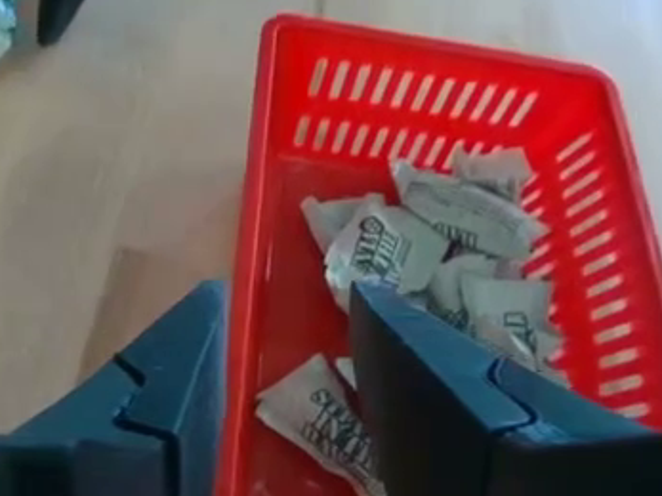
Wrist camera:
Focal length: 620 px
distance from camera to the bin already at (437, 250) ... 21.3 centimeters.
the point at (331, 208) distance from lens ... 21.7 centimeters.
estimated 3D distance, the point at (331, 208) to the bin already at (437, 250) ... 3.8 centimeters.
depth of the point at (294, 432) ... 17.6 centimeters.
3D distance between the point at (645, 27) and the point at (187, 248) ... 25.2 centimeters.
